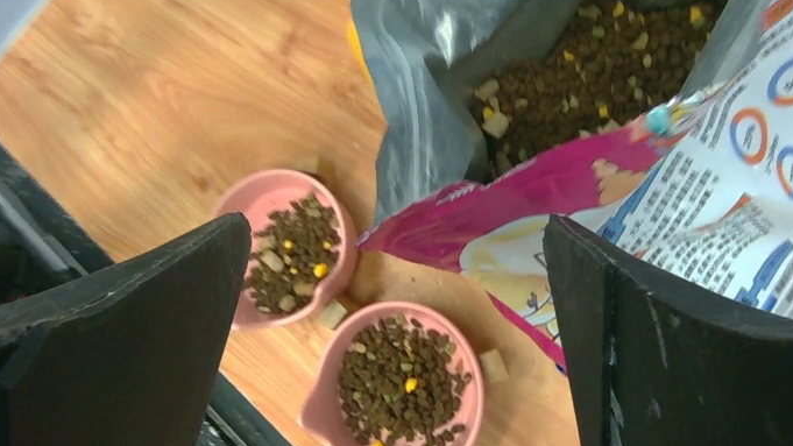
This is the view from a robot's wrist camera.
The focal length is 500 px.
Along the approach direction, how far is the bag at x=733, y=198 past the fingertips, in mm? approx. 64mm
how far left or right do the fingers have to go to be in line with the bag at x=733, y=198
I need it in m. right 0.166m
